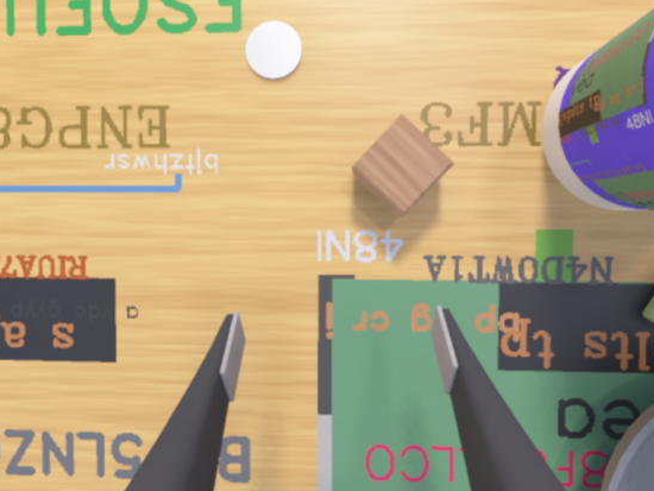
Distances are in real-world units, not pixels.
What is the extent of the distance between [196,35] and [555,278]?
0.633ft

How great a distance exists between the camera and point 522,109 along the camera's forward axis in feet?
0.56

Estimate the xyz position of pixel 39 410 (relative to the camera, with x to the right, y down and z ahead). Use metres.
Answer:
(-0.135, 0.077, 0.198)

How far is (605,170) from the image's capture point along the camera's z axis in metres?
0.14

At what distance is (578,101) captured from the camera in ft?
0.46

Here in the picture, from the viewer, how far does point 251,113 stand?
18.0cm

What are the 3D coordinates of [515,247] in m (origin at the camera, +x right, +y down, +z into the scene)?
(0.083, 0.001, 0.173)

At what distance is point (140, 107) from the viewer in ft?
0.61

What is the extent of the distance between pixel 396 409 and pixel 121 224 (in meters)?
0.15

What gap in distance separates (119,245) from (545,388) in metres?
0.20

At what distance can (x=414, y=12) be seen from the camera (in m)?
0.17

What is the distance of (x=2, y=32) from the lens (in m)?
0.19

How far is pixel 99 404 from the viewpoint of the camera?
19.5cm

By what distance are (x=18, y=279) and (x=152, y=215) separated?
0.234 ft
